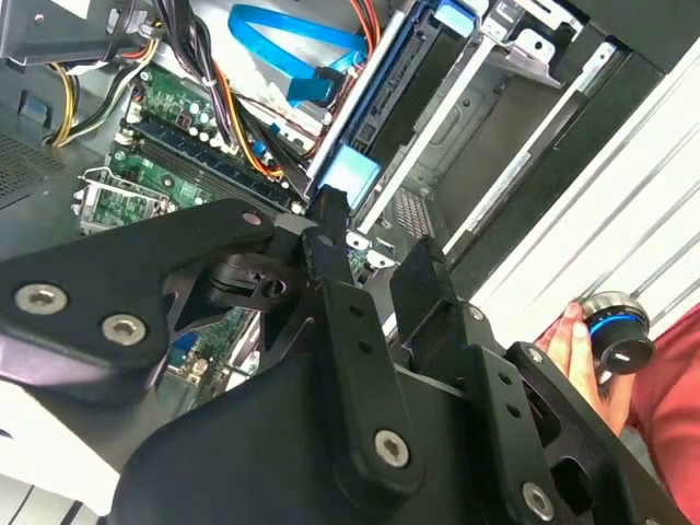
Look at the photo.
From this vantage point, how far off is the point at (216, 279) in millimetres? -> The distance between the lens and the point at (216, 279) is 102 millimetres.
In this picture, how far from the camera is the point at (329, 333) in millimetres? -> The estimated depth of the point at (329, 333) from the camera is 79 millimetres.
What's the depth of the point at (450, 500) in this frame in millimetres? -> From where the picture was taken, the point at (450, 500) is about 66 millimetres away.
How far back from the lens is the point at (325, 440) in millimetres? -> The range from the camera to the point at (325, 440) is 67 millimetres.
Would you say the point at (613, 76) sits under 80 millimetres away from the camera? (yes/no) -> No
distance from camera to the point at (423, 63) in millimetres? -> Seen from the camera, the point at (423, 63) lies at a depth of 194 millimetres.
